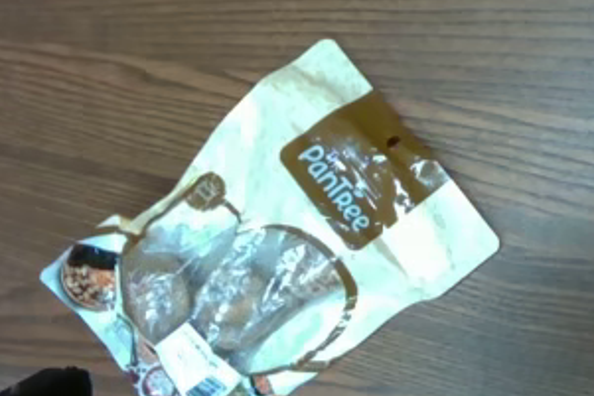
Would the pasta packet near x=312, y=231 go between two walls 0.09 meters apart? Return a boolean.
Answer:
false
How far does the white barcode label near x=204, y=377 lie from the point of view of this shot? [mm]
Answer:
about 368 millimeters
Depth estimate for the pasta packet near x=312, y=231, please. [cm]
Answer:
about 34.7 centimeters
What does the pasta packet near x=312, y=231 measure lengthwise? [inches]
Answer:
about 8.7 inches
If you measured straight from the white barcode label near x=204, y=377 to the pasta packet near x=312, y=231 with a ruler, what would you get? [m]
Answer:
about 0.110 meters
